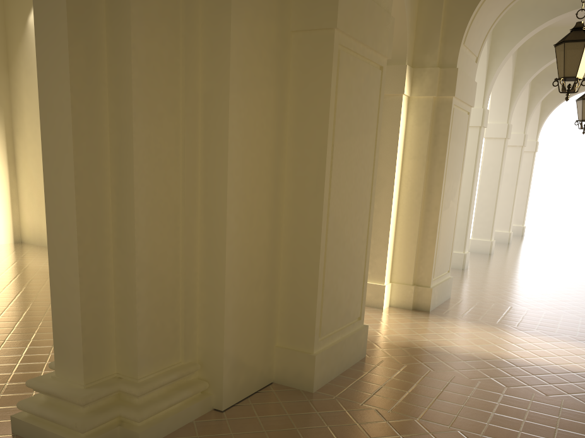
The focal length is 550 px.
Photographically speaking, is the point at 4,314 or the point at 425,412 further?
the point at 4,314

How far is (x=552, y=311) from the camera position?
10.2m

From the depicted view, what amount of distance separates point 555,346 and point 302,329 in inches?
171

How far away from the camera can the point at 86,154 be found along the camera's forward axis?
4.33 meters

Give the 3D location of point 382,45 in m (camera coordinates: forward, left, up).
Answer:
(6.39, -0.97, 1.85)

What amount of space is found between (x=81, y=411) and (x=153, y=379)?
628 millimetres

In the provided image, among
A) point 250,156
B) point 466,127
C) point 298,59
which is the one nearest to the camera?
point 250,156

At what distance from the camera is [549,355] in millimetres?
7451

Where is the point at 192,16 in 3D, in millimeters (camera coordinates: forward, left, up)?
(4847, 815, 1622)

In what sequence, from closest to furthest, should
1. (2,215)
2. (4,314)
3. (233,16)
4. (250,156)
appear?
(233,16)
(250,156)
(4,314)
(2,215)

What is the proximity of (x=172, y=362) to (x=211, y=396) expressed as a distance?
527mm

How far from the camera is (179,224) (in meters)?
4.91

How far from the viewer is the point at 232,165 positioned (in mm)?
4964

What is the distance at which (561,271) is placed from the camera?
15.1 m

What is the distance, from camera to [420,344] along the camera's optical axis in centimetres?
764

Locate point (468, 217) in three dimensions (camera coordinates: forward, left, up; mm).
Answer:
(14393, -4519, 17)

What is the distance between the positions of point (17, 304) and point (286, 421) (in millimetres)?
5733

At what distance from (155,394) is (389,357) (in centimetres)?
339

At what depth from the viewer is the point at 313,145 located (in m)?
5.60

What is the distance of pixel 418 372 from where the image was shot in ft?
21.2

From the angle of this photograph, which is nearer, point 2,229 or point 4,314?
point 4,314

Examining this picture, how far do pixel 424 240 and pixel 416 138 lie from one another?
1709mm
